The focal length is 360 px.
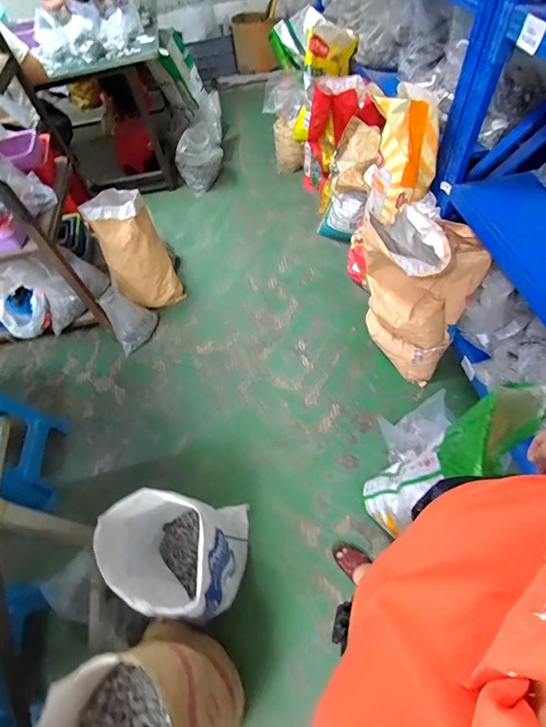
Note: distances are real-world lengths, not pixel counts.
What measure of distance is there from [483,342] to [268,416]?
32.09 inches

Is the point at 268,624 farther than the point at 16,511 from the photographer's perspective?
Yes

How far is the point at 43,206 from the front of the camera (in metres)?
1.234

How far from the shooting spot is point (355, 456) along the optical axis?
132.1 cm

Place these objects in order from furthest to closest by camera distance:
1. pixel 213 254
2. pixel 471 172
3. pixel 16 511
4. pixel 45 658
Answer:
pixel 213 254 > pixel 471 172 > pixel 45 658 > pixel 16 511

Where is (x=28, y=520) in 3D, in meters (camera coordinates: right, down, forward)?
(-0.569, 0.367, 0.850)

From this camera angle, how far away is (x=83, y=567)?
1.088 m

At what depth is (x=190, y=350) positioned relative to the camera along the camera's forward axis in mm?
1623

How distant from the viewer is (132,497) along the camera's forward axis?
0.933 m

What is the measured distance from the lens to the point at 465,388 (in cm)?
137.1

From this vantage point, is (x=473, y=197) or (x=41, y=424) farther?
(x=41, y=424)

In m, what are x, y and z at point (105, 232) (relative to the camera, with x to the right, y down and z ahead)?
(-0.675, -0.527, 1.472)

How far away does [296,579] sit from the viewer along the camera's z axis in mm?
1180

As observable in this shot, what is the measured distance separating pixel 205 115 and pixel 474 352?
2093 millimetres

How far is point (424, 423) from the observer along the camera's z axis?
49.85 inches

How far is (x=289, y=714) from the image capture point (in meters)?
1.041

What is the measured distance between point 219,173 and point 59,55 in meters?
0.937

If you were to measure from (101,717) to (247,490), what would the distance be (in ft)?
2.140

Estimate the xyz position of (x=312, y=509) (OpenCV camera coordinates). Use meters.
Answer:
(0.137, 0.501, 1.255)

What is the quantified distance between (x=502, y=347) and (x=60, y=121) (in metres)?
2.258

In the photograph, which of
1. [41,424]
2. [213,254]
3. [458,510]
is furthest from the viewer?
[213,254]

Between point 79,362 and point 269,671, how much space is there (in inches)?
55.18
